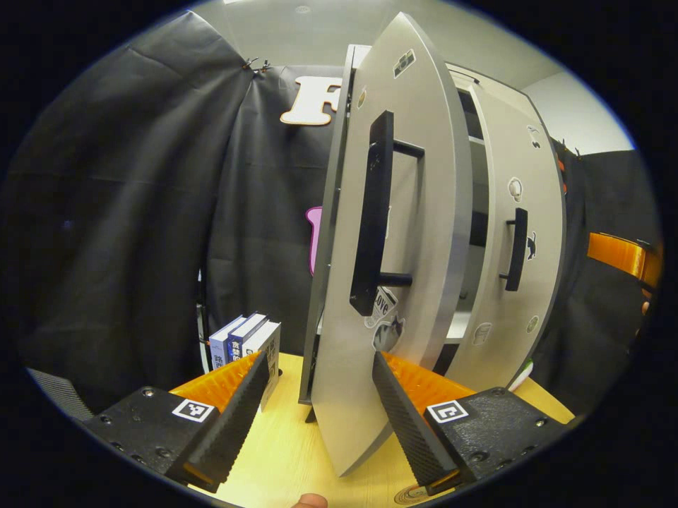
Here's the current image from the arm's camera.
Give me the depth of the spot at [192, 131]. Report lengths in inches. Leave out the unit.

17.2

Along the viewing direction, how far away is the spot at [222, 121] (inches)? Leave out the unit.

21.5

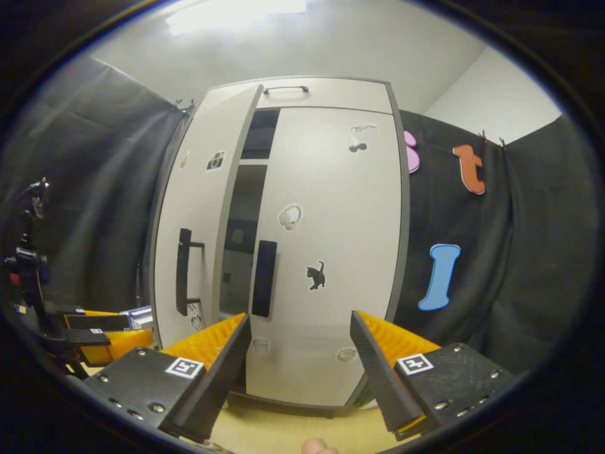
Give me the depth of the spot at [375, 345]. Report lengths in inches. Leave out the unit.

3.6

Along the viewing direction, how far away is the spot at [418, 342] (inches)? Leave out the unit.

3.5

